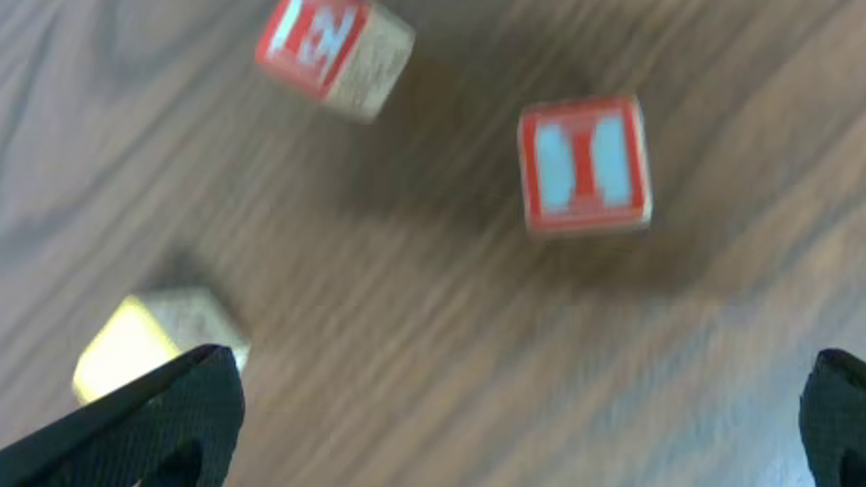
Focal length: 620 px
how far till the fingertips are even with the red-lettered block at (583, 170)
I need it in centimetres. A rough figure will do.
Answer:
Looks like 6 centimetres.
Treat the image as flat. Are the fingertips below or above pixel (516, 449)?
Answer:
In the image, the fingertips are above pixel (516, 449).
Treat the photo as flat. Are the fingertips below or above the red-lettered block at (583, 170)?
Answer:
The fingertips appear below the red-lettered block at (583, 170) in the photo.
